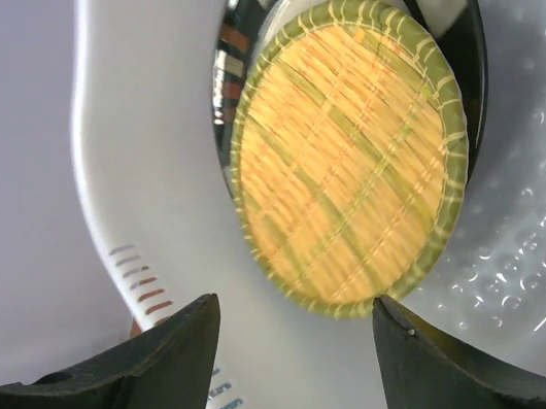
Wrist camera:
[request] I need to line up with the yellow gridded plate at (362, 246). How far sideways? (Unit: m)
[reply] Maybe 0.038 m to the right.
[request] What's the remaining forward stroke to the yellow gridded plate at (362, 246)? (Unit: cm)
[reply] 6.9 cm ahead.
